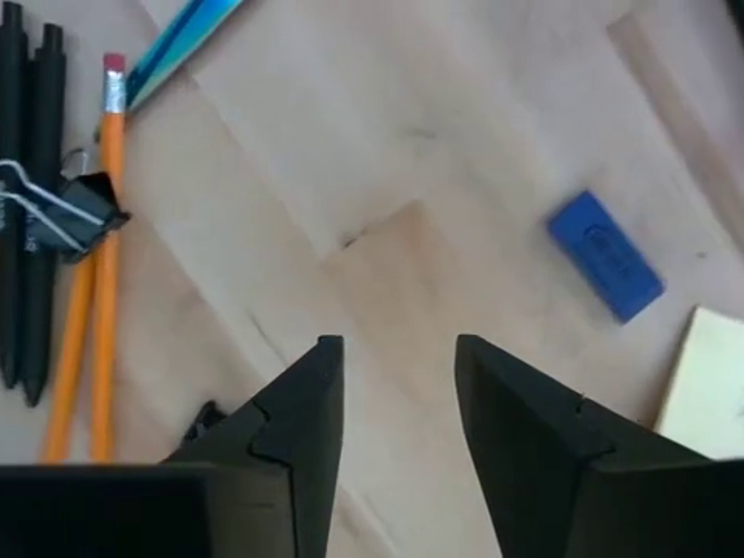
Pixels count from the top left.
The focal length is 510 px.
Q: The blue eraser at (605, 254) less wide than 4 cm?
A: yes
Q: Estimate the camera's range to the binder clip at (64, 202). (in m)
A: That's 0.175 m.
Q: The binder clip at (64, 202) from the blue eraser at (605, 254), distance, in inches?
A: About 7.7 in.
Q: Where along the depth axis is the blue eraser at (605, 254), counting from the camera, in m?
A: Around 0.187 m.
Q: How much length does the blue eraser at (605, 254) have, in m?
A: I'd say 0.050 m.
